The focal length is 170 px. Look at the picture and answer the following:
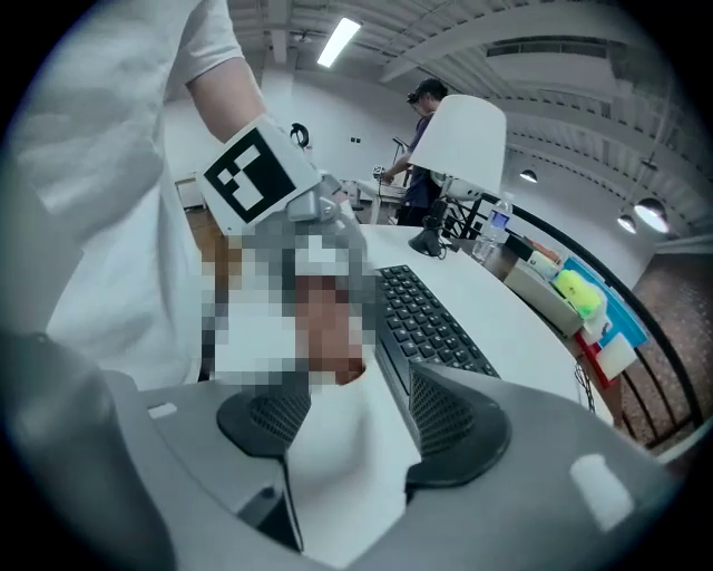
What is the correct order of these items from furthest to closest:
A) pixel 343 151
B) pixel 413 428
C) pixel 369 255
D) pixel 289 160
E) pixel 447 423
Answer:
pixel 343 151 > pixel 369 255 > pixel 413 428 > pixel 289 160 > pixel 447 423

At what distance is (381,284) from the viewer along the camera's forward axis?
25.6 cm

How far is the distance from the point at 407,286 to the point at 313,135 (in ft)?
12.635

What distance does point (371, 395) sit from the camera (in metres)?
0.150

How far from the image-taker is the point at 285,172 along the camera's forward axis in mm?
96

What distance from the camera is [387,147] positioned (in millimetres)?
3109

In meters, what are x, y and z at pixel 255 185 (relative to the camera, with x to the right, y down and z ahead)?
(-0.072, -0.068, 0.097)

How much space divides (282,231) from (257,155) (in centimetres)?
6.9

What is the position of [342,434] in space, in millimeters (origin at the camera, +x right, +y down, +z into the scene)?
(-14, 132, 119)

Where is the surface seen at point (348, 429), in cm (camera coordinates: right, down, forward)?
(-0.9, 13.0, 12.2)

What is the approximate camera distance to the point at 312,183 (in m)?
0.108

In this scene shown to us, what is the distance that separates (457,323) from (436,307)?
0.038m

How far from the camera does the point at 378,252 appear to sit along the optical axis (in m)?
0.379

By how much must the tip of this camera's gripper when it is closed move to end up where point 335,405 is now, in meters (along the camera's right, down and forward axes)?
(-0.015, 0.062, 0.032)

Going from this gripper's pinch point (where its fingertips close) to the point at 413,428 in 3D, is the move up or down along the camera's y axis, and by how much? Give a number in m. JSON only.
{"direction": "down", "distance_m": 0.080}

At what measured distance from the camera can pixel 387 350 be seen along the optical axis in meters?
0.175

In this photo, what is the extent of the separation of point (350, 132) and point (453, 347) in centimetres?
409.6

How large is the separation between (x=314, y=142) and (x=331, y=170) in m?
0.657

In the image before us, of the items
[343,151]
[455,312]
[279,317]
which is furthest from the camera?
[343,151]

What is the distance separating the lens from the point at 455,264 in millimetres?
397

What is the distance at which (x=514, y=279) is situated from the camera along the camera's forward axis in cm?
34.5

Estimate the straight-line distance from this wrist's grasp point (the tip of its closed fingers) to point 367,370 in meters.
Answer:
0.077

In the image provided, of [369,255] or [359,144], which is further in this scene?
[359,144]

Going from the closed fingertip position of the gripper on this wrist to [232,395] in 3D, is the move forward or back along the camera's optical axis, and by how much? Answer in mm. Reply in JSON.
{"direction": "back", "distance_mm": 60}

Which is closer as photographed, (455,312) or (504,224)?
(455,312)

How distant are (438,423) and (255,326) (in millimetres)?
215
